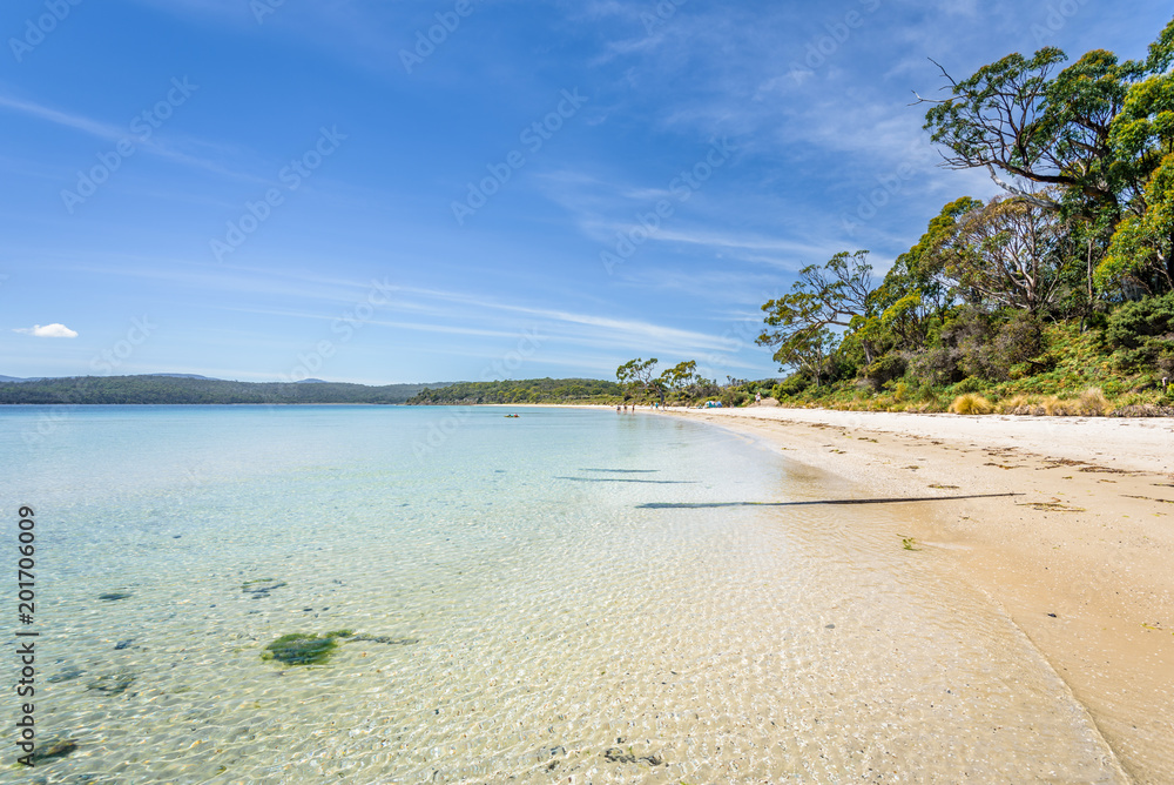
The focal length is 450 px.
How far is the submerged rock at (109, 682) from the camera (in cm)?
325.8
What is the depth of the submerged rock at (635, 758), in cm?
244.4
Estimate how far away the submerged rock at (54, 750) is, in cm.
257.7
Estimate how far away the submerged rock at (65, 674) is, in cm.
335.9
